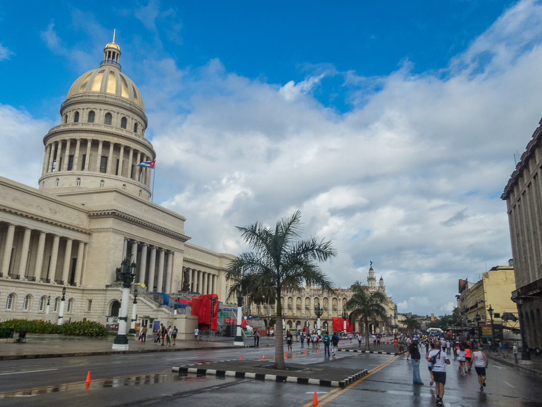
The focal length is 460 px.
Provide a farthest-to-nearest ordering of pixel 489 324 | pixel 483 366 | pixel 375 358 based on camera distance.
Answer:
1. pixel 489 324
2. pixel 375 358
3. pixel 483 366

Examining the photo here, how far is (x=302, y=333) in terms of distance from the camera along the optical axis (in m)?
52.0

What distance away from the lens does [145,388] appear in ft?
38.7

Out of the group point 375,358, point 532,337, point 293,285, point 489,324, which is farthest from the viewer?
point 489,324

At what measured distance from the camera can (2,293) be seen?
4528 cm

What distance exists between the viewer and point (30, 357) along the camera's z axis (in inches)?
803

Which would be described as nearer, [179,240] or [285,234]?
[285,234]

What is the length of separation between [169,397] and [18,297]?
43.8 m

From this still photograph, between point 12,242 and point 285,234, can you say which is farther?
point 12,242

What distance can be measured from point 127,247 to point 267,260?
155 feet

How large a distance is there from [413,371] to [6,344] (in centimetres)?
2324

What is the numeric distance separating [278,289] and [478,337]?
58.2 m

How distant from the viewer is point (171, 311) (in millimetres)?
49792

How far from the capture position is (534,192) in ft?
130

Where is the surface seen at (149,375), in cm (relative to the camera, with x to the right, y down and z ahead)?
(-396, 560, 1480)

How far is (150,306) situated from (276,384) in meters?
38.4

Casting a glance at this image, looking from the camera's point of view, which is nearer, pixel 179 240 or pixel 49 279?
pixel 49 279

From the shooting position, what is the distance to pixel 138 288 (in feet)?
179

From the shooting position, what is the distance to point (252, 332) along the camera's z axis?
214ft

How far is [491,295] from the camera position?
7760cm

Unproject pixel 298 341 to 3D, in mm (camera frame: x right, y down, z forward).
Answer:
(4005, 19846, 65646)

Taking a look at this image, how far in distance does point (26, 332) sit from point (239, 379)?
22846mm

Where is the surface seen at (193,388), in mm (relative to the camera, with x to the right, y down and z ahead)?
(-2076, 4983, 12248)
